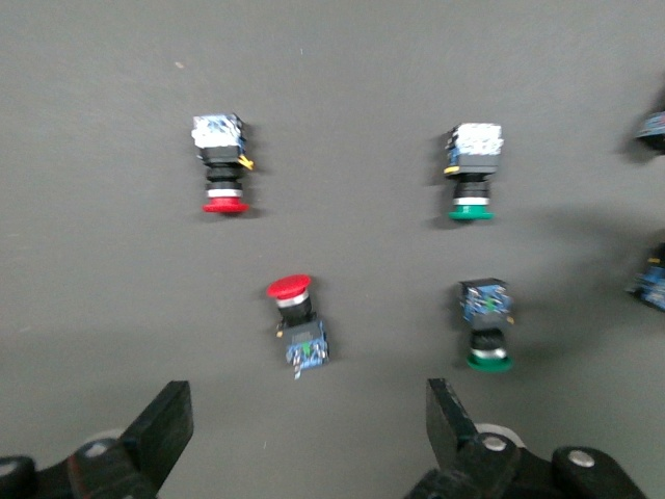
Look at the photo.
> What depth does the camera see the red cap located at column 292, row 286 at?
A: 34 cm
B: 74 cm
A
> Relative to the gripper's current aim, how far over and up or down is the red cap located at column 292, row 286?
A: left by 3 cm, up by 2 cm
B: right by 3 cm, up by 2 cm
A
